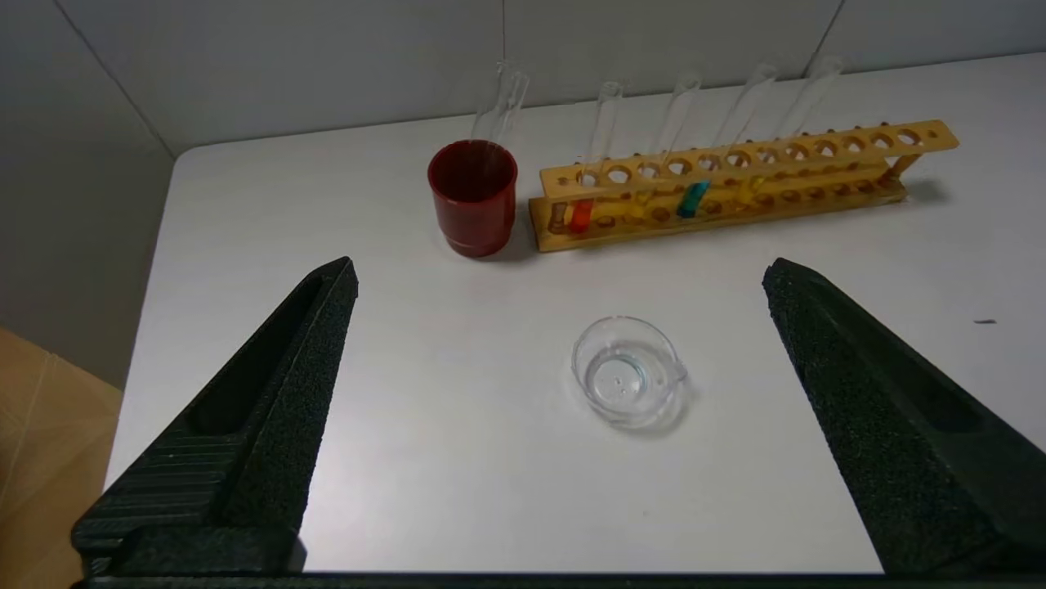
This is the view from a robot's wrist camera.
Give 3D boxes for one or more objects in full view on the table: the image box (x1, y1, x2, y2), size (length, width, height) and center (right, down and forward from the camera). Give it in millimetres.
dark red cup: [427, 140, 517, 258]; [86, 78, 86]; [-47, -89, 512] mm
wooden test tube rack: [529, 120, 959, 252]; [405, 101, 85]; [209, -130, 538] mm

